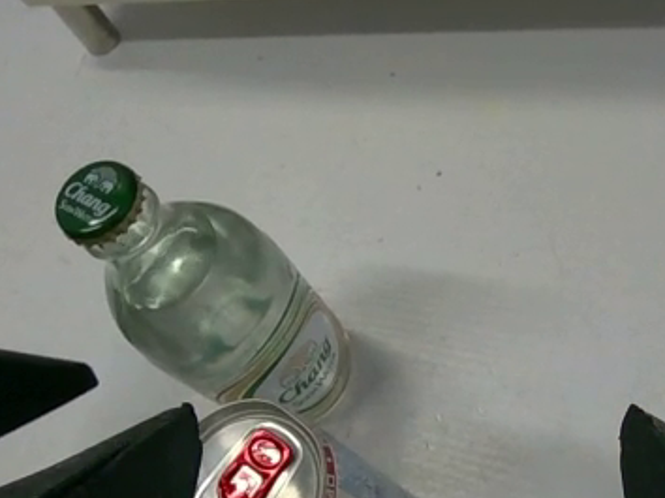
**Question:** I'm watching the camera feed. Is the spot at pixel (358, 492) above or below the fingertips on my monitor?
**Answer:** Below

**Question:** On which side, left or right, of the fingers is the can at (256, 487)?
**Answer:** Left

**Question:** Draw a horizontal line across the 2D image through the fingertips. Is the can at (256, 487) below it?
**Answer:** Yes

